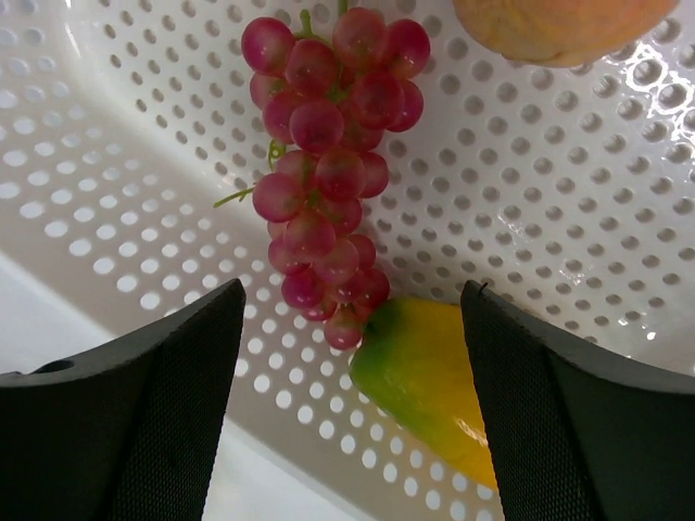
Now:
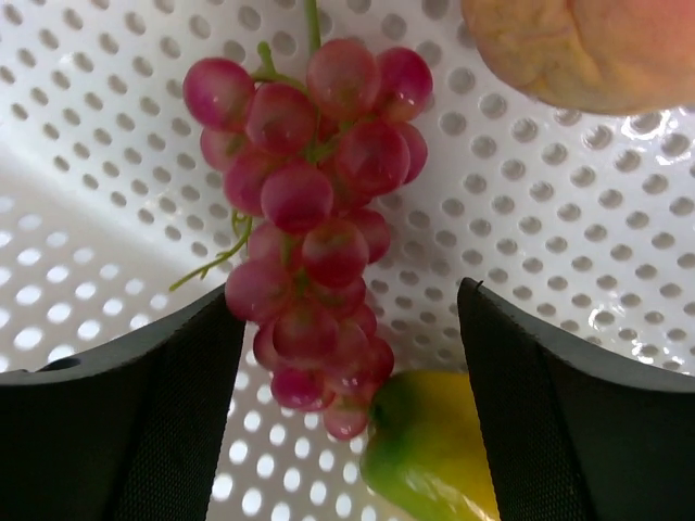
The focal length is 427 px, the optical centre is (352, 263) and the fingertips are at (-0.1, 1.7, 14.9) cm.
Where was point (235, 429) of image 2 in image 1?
[254, 327]
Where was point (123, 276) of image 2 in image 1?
[178, 200]
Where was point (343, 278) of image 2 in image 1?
[343, 194]
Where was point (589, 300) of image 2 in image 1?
[560, 248]
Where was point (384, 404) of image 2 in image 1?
[376, 322]
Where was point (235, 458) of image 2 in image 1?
[252, 350]
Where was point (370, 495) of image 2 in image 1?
[360, 400]
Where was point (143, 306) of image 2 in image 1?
[192, 225]
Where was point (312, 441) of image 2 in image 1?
[315, 350]
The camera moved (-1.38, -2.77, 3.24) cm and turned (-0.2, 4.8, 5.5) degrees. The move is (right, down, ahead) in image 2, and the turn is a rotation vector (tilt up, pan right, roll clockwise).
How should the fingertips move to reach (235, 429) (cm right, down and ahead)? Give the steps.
In image 1: (254, 327)
Lens distortion: small
Corrected for the turn = (254, 327) rotated by (0.2, -4.8, -5.5) degrees = (222, 338)
Shift in y = 338 - 429 = -91 px
Pixels from centre = 338 - 263 = 75 px
Depth = (focal length * move down - pixels from centre * move ahead) / shift = (427 * (-2.77) - 75 * 3.24) / (-91) = (-1182.79 - 243) / (-91) = -1425.79 / (-91) = 15.7 cm
Right of the camera = (x - centre x) * depth / focal length = (235 - 352) * 15.7 / 427 = -4.3 cm
Down from the camera = (y - centre y) * depth / focal length = (429 - 263) * 15.7 / 427 = 6.1 cm
From the fingertips = (right, down, depth) - fingertips = (-4.3, 6.1, 15.7) - (-0.1, 1.7, 14.9) = (-4.2, 4.4, 0.8) cm
Between the fingers? no
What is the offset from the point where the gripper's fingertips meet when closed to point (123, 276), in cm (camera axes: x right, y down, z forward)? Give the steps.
In image 1: (178, 200)
Lens distortion: small
Corrected for the turn = (178, 200) rotated by (0.2, -4.8, -5.5) degrees = (129, 215)
Shift in y = 215 - 276 = -61 px
Pixels from centre = 215 - 263 = -48 px
Depth = (focal length * move down - pixels from centre * move ahead) / shift = (427 * (-2.77) - (-48) * 3.24) / (-61) = (-1182.79 - (-155.52)) / (-61) = -1027.27 / (-61) = 16.8 cm
Right of the camera = (x - centre x) * depth / focal length = (123 - 352) * 16.8 / 427 = -9.0 cm
Down from the camera = (y - centre y) * depth / focal length = (276 - 263) * 16.8 / 427 = 0.5 cm
From the fingertips = (right, down, depth) - fingertips = (-9.0, 0.5, 16.8) - (-0.1, 1.7, 14.9) = (-8.9, -1.2, 1.9) cm
Between the fingers? no
